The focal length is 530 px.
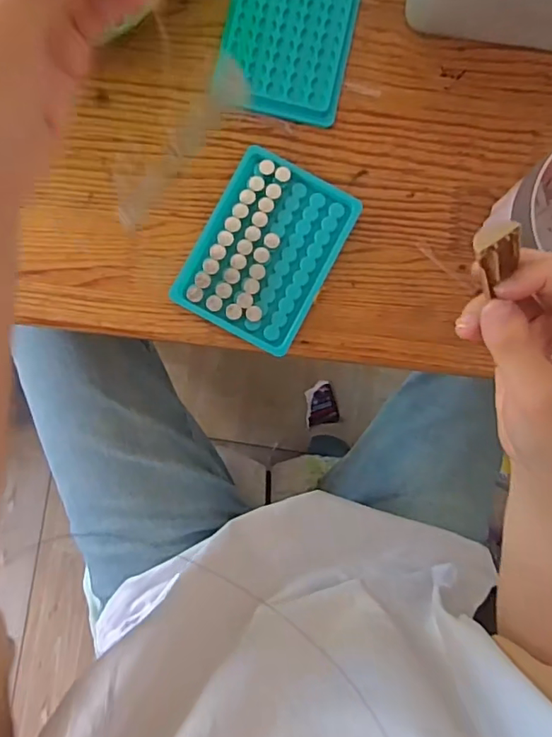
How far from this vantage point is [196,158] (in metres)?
0.402

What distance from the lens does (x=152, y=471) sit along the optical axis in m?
0.480

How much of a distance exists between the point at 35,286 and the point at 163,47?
7.92 inches

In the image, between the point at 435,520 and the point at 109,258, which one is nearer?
the point at 109,258

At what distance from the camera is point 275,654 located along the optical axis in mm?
334

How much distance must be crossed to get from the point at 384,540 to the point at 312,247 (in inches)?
11.28

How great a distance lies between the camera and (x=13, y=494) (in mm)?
894

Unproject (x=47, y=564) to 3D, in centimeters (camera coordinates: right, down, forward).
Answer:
(-38.6, 33.2, 89.5)

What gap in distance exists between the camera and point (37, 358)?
1.494ft

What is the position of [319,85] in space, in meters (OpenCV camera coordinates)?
(0.033, -0.211, 0.398)

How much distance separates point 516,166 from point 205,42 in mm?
253

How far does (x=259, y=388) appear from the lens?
0.924m

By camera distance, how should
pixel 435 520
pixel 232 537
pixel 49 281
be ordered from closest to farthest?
1. pixel 49 281
2. pixel 232 537
3. pixel 435 520

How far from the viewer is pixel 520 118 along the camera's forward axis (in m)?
0.410

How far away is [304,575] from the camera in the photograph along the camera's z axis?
17.98 inches

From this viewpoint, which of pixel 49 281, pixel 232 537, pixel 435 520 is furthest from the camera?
pixel 435 520

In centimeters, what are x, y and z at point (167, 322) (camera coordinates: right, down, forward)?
(-8.0, -3.4, 39.3)

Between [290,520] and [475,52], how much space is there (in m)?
0.409

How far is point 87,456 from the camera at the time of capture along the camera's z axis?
462 millimetres

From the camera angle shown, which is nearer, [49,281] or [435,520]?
[49,281]

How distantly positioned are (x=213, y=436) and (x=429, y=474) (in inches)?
18.12

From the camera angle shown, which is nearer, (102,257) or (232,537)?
(102,257)

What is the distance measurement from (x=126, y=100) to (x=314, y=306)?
20.5cm
